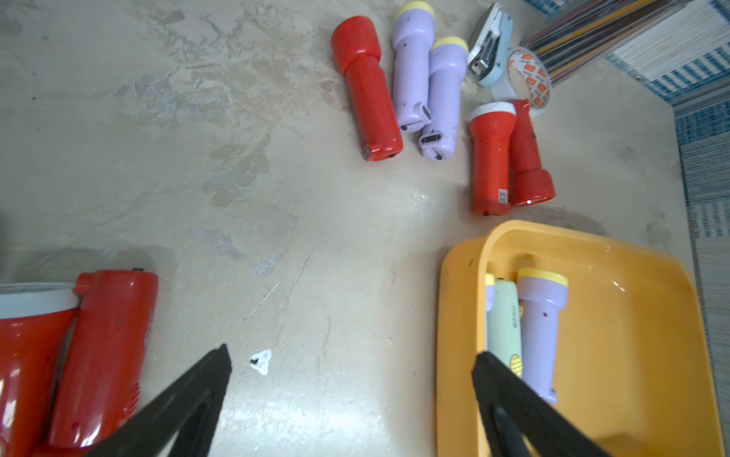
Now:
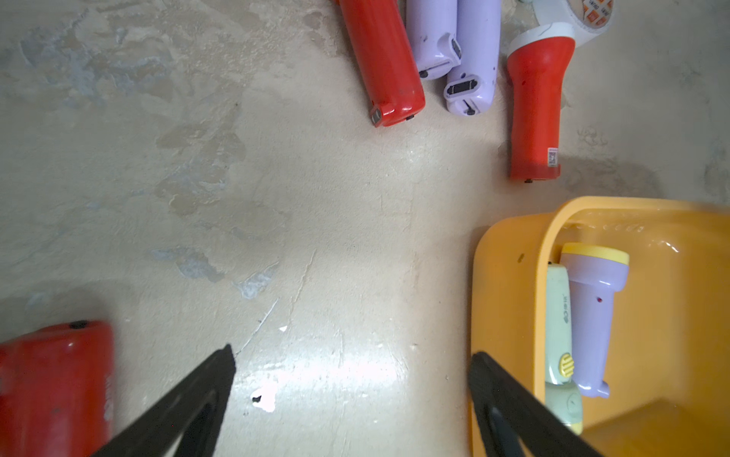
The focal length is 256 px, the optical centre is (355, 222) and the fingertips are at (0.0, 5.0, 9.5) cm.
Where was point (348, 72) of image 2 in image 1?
[349, 121]
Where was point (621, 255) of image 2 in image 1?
[561, 278]
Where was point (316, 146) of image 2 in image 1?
[322, 169]
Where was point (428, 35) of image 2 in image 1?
[406, 102]
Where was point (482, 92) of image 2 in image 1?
[445, 143]
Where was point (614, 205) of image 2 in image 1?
[540, 229]
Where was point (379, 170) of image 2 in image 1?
[367, 192]
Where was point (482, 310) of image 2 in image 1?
[445, 312]
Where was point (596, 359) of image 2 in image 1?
[545, 367]
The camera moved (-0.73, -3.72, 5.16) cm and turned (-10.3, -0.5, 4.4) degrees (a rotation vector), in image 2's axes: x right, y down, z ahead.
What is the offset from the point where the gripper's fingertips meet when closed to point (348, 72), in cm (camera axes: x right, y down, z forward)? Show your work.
In image 1: (349, 121)
Lens distortion: small
Corrected for the turn = (349, 121) rotated by (10.3, 0.5, -4.4) degrees = (340, 64)
Parallax in x = 340 − 348 = -8 px, too small to triangulate
Depth by eye ≈ 19.2 cm
Right of the camera ≈ -0.5 cm
Down from the camera ≈ -10.5 cm
From the fingertips = (right, down, depth) − fingertips = (-0.5, -10.5, 19.2) − (0.0, 5.0, 9.5) = (-0.5, -15.5, 9.7) cm
Between the fingers? no
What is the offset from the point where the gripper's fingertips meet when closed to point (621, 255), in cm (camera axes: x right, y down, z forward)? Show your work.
In image 1: (561, 278)
Lens distortion: small
Corrected for the turn = (561, 278) rotated by (10.3, 0.5, -4.4) degrees = (563, 216)
Parallax in x = 563 − 621 = -58 px
Pixels from centre = 563 − 355 = 208 px
Depth = (focal length × move right − pixels from centre × move ahead) ÷ parallax = (256 × (-0.73) − 208 × 5.16) ÷ (-58) = (-186.88 − 1073.28) ÷ (-58) = -1260.16 ÷ (-58) = 21.7 cm
Right of the camera ≈ 22.7 cm
Down from the camera ≈ 2.7 cm
From the fingertips = (right, down, depth) − fingertips = (22.7, 2.7, 21.7) − (0.0, 5.0, 9.5) = (22.7, -2.3, 12.2) cm
Between the fingers? no
